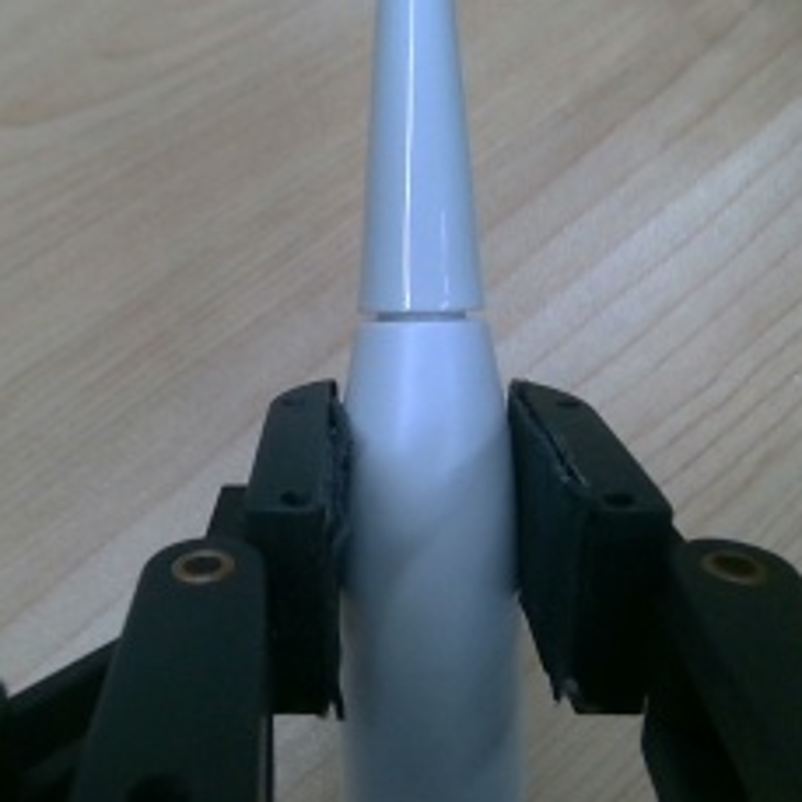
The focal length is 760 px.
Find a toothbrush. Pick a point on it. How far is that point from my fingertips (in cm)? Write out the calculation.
Where the fingertips would meet: at (412, 453), depth ≈ 11.4 cm
Toothbrush: at (432, 562), depth ≈ 9.2 cm
Forward = object depth - fingertip depth = 9.2 - 11.4 = -2.2 cm
Right of the fingertips ≈ 0.1 cm
Down from the fingertips ≈ 1.2 cm
Straight-line distance = sqrt(forward^2 + right^2 + down^2) = sqrt((-2.2)^2 + 0.1^2 + 1.2^2) = 2.5 cm
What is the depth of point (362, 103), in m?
0.183
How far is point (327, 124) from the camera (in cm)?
18.2
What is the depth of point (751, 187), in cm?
16.8
